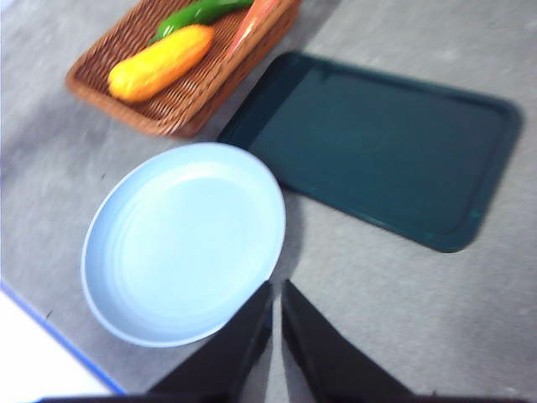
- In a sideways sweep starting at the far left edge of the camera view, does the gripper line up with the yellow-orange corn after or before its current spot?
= before
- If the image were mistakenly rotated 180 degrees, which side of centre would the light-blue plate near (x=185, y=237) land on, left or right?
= right
